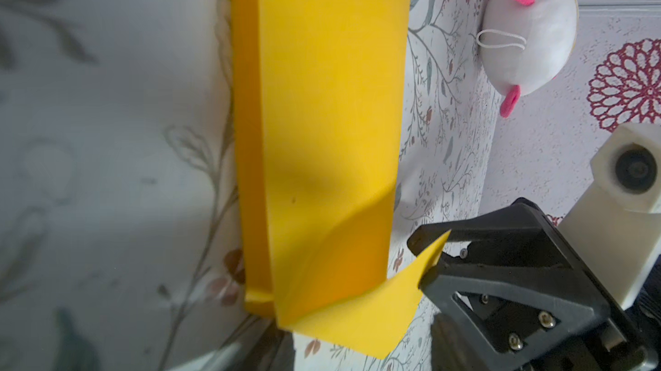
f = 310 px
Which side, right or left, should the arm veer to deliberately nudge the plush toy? Right.
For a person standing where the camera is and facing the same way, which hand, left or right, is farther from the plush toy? Left.
